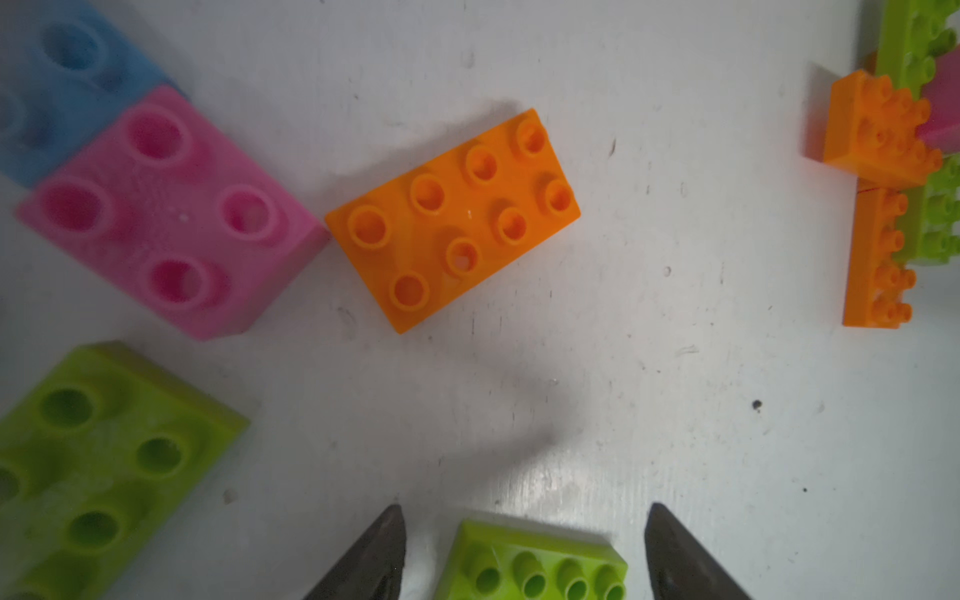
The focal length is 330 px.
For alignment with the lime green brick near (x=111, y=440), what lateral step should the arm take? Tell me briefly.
For the lime green brick near (x=111, y=440): 7.8 cm left.
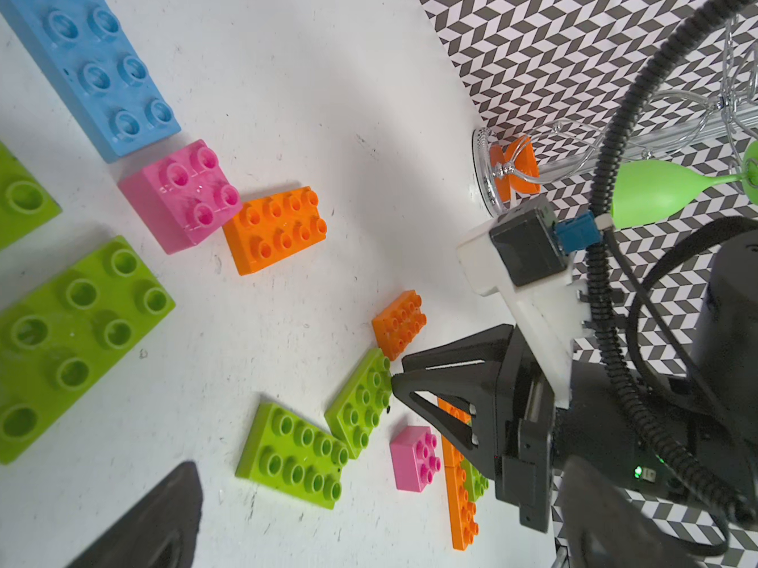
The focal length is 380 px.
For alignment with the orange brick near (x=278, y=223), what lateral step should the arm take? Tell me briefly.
For the orange brick near (x=278, y=223): 4.3 cm left.
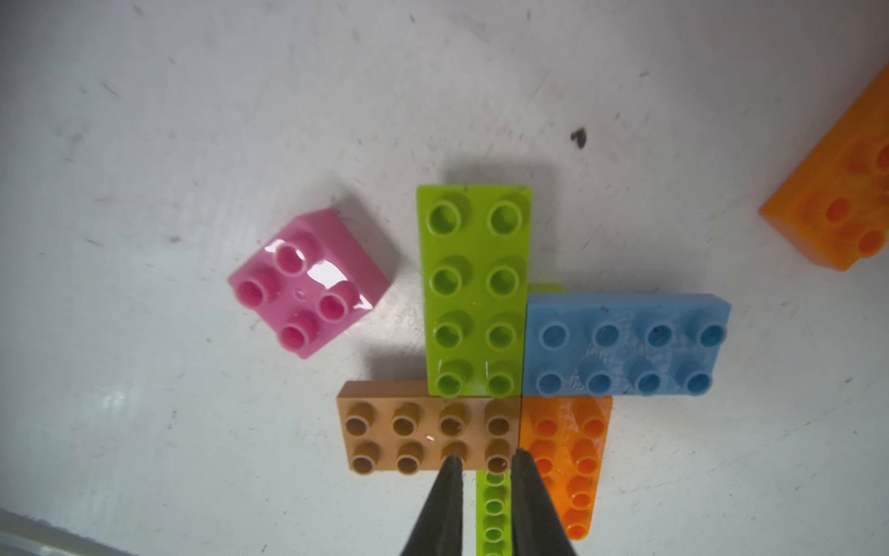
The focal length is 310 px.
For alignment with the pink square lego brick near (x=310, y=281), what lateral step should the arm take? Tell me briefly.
For the pink square lego brick near (x=310, y=281): 4.6 cm left.
